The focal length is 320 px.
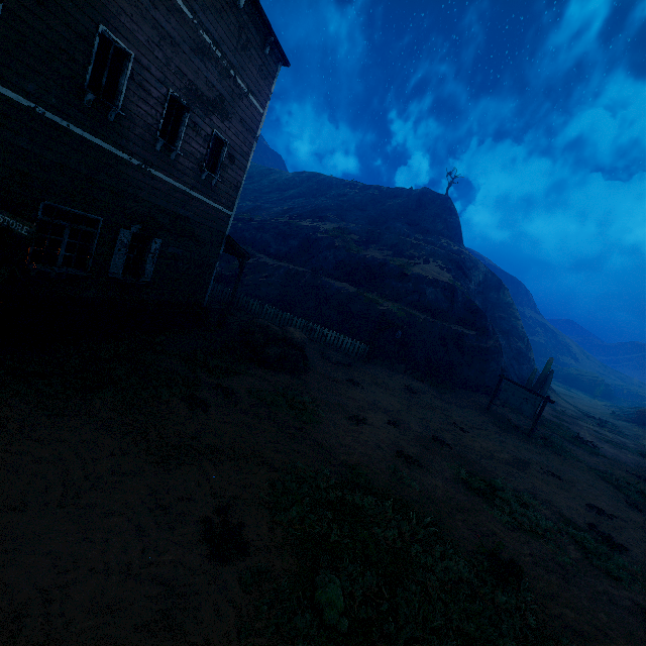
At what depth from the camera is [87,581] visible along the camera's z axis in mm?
3490

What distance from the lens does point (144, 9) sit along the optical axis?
291 inches

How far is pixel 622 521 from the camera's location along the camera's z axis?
10.0m

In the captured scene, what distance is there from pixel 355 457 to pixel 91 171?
30.7 feet

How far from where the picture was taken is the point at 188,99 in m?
9.27

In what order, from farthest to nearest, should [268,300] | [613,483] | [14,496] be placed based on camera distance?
1. [268,300]
2. [613,483]
3. [14,496]

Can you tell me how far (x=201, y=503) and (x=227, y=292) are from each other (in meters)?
16.6

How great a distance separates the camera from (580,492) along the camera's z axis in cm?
1122

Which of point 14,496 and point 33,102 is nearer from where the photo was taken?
point 14,496

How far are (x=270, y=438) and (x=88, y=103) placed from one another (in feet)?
27.5

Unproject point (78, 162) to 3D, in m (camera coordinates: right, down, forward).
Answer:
(-5.52, -3.63, 7.29)

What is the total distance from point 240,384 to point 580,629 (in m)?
8.59

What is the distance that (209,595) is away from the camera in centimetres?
381

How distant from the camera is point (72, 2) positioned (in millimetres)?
6188

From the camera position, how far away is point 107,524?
418 centimetres

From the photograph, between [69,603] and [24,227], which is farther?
[24,227]

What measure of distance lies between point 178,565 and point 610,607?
7738mm

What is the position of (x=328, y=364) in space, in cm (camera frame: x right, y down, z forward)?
(27, 202, 1560)

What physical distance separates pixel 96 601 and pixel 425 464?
771cm

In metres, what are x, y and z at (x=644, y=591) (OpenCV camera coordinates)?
(6.80, 5.69, 6.84)

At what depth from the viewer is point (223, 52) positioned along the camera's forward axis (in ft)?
32.1

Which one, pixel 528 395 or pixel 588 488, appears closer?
pixel 588 488

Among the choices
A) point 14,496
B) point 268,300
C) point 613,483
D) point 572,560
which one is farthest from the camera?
point 268,300
